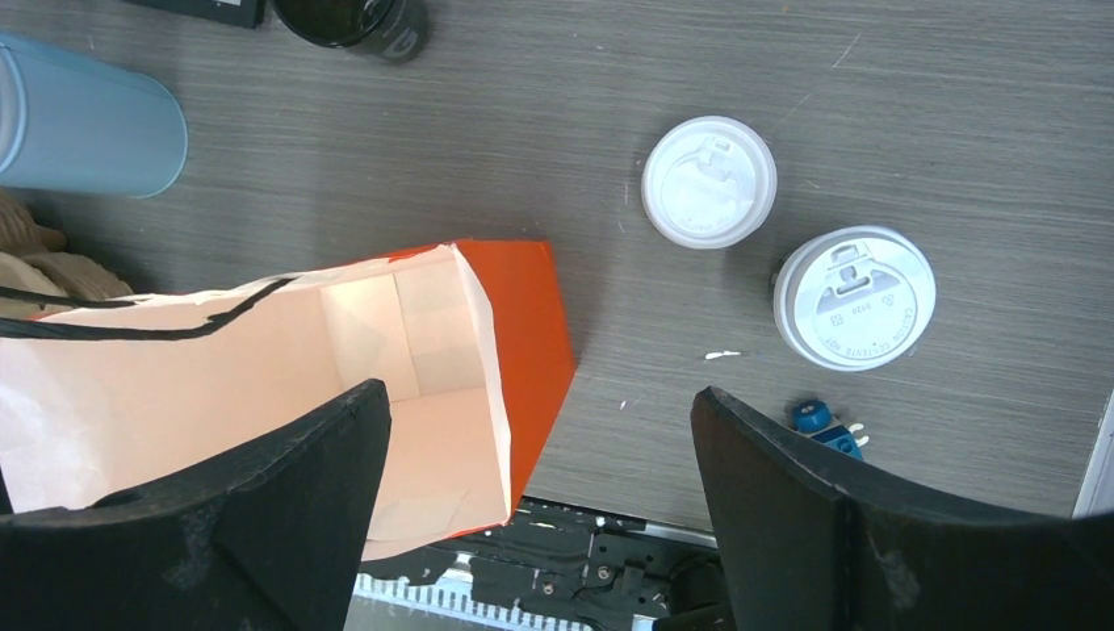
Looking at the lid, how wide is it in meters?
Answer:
0.095 meters
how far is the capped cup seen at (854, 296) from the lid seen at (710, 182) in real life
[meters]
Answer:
0.130 meters
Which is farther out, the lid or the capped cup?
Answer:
the lid
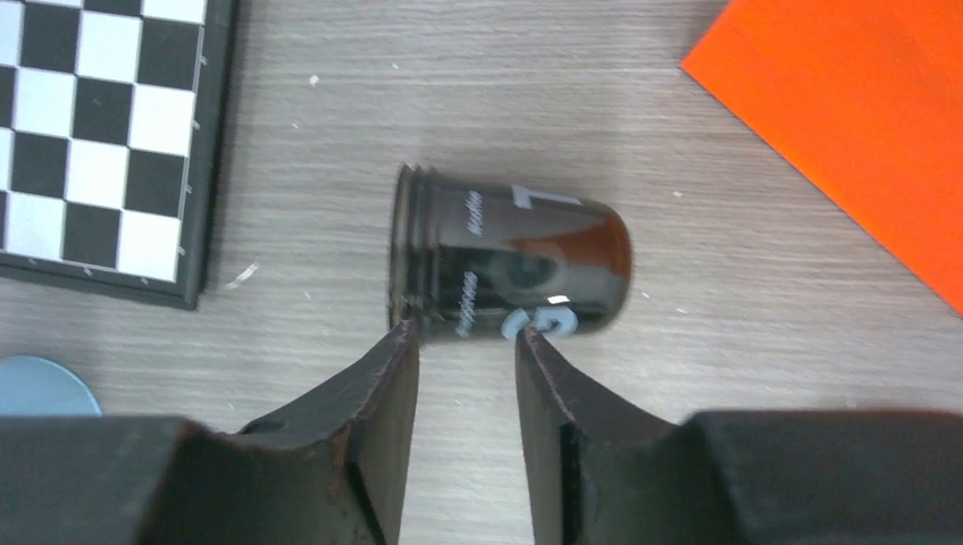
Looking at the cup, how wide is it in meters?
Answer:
0.066 meters
